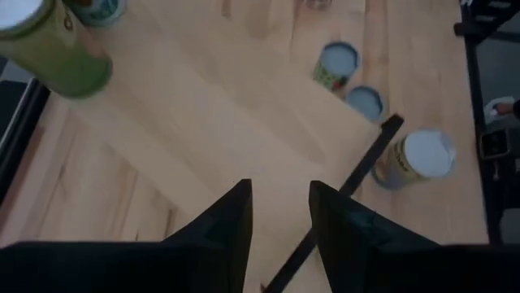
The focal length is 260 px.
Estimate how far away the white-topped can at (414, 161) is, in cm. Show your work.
True span ≈ 5.9 cm
Edges: (407, 136), (419, 180)
Span in pixels = √((419 - 407)² + (180 - 136)²) = 46 px
Depth = focal length · true span / span in pixels = 260 · 5.9 / 46 = 33.3 cm
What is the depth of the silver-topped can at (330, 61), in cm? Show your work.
True span ≈ 5.9 cm
Edges: (320, 54), (351, 75)
Span in pixels = √((351 - 320)² + (75 - 54)²) = 37 px
Depth = focal length · true span / span in pixels = 260 · 5.9 / 37 = 41.5 cm
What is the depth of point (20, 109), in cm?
40.4
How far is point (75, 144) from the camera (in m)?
0.407
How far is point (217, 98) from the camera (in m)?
0.286
